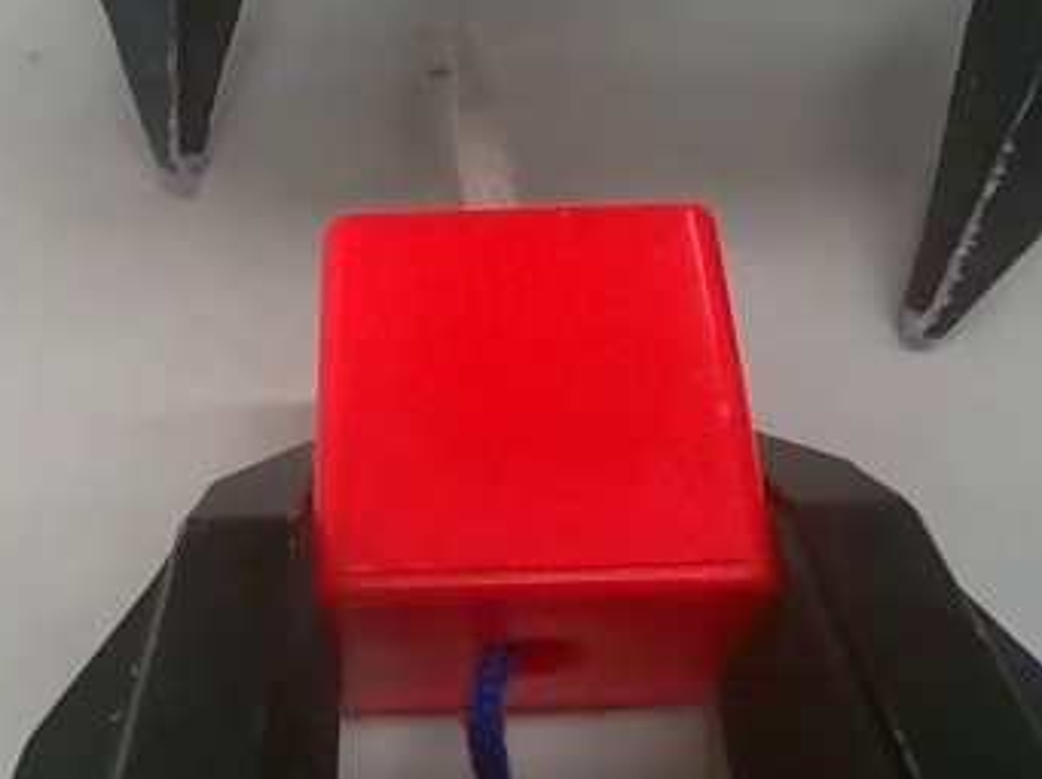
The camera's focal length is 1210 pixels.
How about the small red plastic block, does it exceed 3 inches across? Answer: no
Compute the depth of the small red plastic block in camera coordinates. In inches, please. Round it. Leave out the unit. Answer: 3
